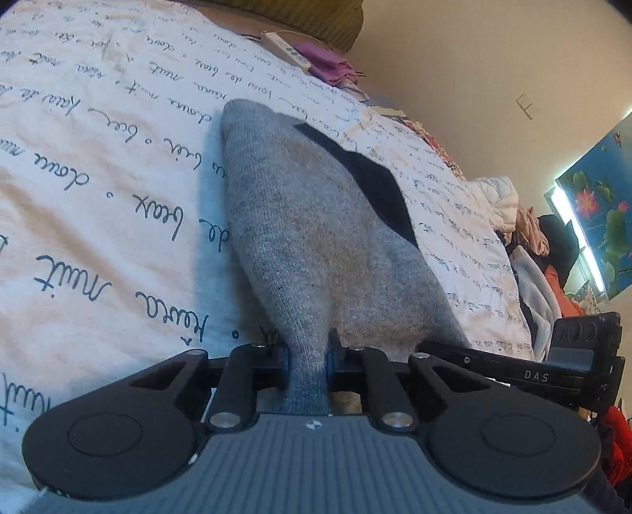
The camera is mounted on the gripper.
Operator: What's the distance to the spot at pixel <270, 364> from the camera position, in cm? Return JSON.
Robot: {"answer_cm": 9.4}
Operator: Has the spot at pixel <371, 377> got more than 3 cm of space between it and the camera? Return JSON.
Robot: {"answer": true}
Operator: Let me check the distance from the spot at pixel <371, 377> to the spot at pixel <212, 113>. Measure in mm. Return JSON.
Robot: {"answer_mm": 274}
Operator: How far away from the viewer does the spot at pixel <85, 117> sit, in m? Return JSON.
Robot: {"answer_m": 0.149}
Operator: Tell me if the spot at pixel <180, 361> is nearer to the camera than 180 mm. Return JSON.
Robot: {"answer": true}
